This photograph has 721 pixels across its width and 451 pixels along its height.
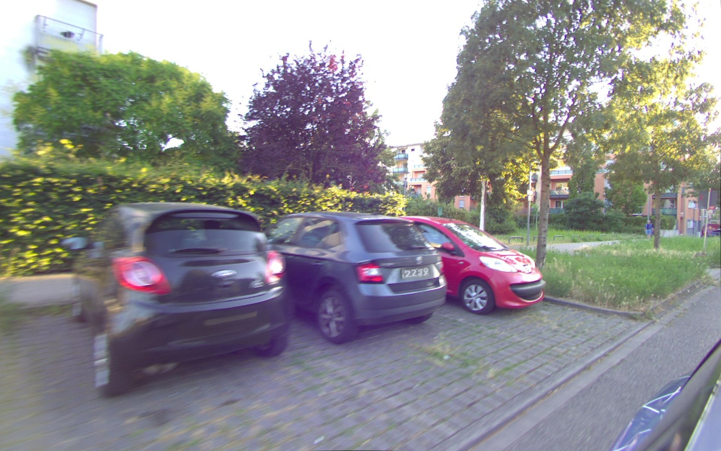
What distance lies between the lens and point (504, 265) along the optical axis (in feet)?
19.3

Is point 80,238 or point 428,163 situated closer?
point 80,238

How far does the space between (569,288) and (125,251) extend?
7034mm

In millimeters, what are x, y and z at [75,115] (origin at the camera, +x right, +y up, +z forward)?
(-7334, 2668, 9759)

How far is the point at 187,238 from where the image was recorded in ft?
10.8

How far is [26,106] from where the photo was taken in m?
9.61

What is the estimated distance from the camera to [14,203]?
659cm

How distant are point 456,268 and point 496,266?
67 centimetres

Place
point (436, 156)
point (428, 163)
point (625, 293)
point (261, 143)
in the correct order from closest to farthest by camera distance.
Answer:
1. point (625, 293)
2. point (261, 143)
3. point (436, 156)
4. point (428, 163)

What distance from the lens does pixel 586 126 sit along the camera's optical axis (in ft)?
23.2

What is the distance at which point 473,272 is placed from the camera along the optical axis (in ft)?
19.5

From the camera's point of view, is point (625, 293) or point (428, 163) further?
point (428, 163)

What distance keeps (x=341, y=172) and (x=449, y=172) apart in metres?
11.7

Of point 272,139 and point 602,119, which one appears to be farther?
point 272,139

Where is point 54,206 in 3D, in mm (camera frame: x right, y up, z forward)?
(-5668, 259, 7021)

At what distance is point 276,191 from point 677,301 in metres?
9.04

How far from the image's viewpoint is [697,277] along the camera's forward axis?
31.1ft

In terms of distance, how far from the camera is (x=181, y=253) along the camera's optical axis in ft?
9.77

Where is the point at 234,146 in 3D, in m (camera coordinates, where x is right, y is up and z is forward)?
(-4.35, 2.58, 13.41)

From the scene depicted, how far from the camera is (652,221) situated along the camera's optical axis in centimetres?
3481

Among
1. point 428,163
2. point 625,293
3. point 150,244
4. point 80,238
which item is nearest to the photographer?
point 150,244

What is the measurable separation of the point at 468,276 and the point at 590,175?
51997 mm

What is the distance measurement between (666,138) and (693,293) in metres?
10.3
